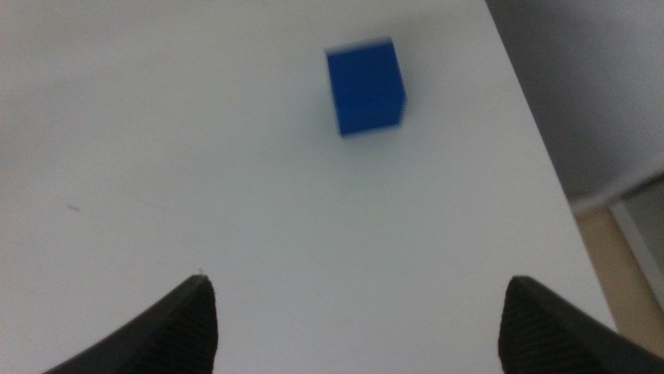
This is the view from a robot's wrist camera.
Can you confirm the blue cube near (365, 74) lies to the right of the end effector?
Yes

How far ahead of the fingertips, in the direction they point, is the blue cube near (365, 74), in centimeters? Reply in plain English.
Along the tool axis, the blue cube near (365, 74) sits beyond the tool tip by 23.7 cm.

